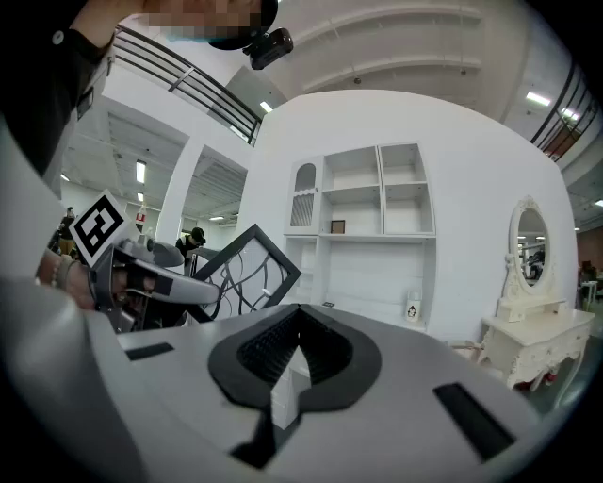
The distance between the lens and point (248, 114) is 2.12 metres.
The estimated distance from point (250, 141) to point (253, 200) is 1.32 metres.
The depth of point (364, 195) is 0.94 metres.
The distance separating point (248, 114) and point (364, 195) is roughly 2.78 metres.
